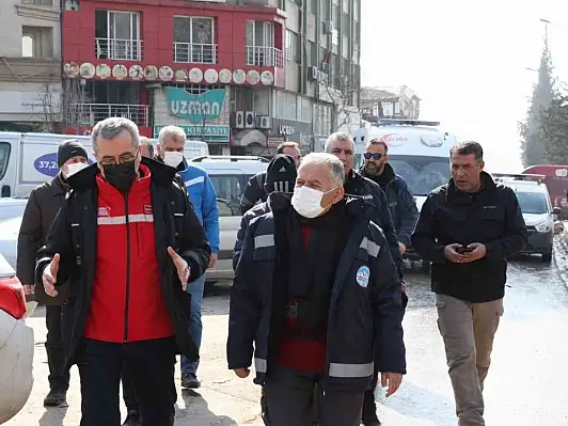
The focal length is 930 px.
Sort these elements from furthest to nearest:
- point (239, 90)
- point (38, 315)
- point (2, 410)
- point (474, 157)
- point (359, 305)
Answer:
point (239, 90) → point (38, 315) → point (474, 157) → point (2, 410) → point (359, 305)

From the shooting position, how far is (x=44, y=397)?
22.7 ft

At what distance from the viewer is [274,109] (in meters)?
45.4

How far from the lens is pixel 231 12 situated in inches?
1704

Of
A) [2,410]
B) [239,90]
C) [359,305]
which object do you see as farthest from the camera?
[239,90]

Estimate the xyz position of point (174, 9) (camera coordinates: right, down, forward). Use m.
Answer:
(-4.96, -9.24, 42.00)

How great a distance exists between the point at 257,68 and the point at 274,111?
2586 millimetres

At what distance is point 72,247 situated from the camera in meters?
4.48

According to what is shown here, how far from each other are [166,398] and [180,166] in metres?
2.84

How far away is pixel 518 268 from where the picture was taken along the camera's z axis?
18.0 metres

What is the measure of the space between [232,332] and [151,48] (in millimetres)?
38444

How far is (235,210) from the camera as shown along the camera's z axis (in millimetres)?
13509

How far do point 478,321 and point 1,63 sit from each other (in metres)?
35.1

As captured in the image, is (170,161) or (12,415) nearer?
(12,415)

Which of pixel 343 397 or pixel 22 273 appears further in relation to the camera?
pixel 22 273

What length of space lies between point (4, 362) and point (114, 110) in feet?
122

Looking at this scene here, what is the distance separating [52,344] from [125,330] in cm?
234

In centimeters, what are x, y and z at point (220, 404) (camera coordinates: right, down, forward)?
(-48, 144, 699)

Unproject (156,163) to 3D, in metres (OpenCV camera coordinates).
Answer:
(-0.63, -0.24, 4.55)

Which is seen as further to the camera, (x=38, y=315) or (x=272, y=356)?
(x=38, y=315)

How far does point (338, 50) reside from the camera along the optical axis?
2353 inches

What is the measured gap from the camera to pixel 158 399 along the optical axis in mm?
4508

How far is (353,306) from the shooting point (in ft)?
13.5
